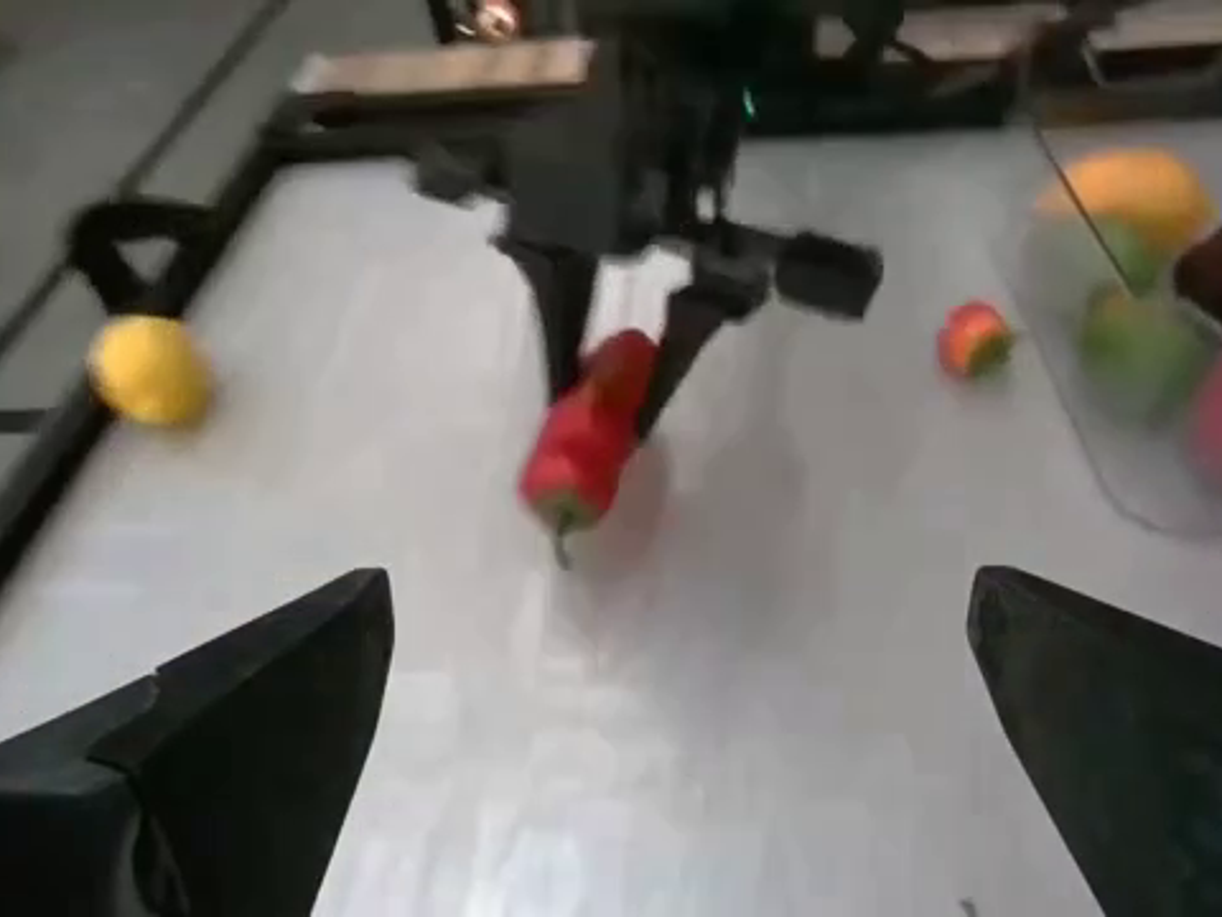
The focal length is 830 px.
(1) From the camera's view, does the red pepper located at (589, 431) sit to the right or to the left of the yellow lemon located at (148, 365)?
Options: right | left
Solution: right
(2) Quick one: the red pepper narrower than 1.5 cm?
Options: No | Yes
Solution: No
